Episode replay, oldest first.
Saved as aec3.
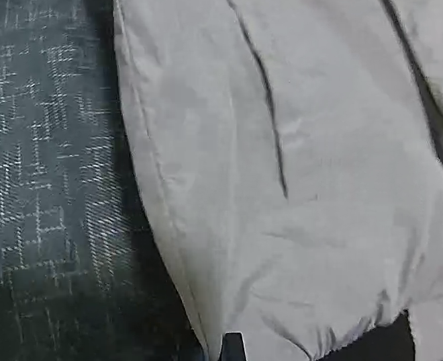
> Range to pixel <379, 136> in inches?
10.2 inches
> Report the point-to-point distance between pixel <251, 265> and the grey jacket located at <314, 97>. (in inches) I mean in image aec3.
4.5 inches
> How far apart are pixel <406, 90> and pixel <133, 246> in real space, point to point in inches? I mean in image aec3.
9.4 inches
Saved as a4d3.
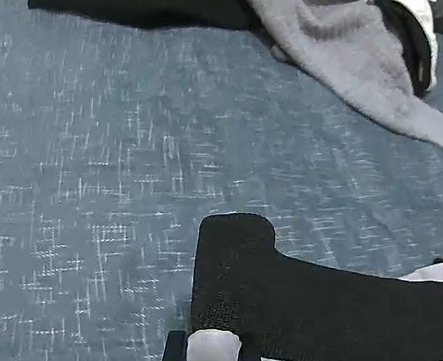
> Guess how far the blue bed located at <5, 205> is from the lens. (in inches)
8.1 inches
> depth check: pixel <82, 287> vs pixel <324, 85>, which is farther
pixel <324, 85>
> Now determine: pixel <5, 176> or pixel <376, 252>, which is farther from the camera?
pixel <376, 252>
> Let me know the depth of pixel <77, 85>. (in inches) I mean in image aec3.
7.2 inches
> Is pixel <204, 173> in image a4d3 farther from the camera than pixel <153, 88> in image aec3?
yes
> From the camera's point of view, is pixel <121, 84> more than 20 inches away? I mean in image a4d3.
no
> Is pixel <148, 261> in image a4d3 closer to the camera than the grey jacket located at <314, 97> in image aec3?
yes
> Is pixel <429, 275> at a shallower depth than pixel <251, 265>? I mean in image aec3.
no
